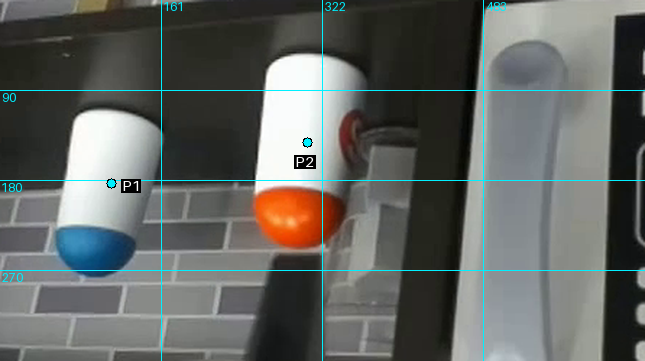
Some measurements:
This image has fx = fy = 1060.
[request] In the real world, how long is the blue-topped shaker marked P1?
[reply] ~6.1cm
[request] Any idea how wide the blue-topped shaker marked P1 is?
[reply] ~3.0cm
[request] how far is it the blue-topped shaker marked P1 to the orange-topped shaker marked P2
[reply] ~9.6cm
